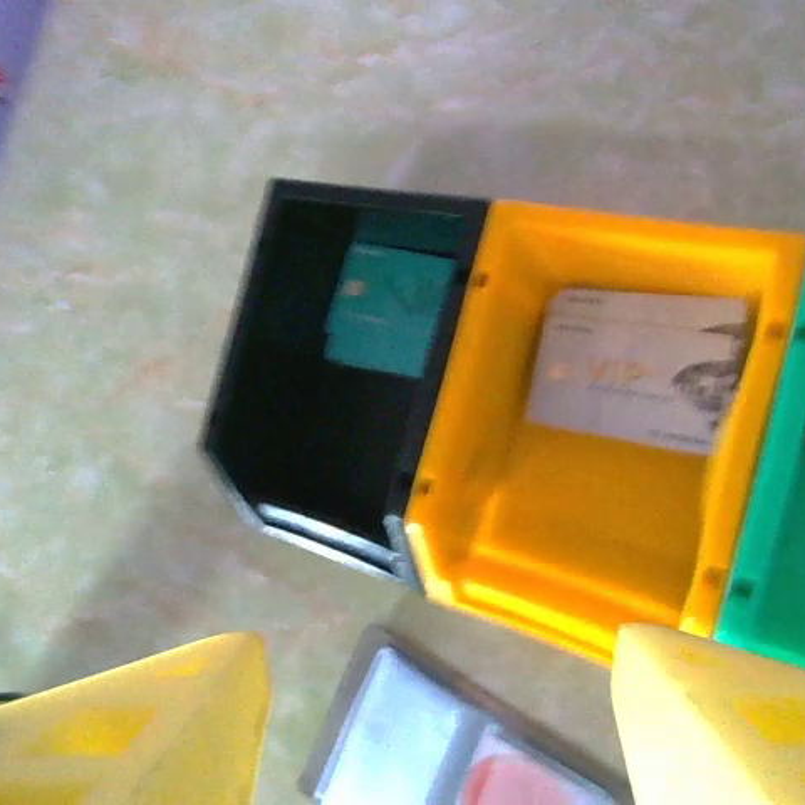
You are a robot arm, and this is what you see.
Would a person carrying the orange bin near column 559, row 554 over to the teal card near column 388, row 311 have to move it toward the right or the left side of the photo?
left

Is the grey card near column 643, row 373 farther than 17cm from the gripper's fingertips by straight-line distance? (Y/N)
Y

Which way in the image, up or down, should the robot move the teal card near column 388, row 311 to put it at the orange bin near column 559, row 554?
down

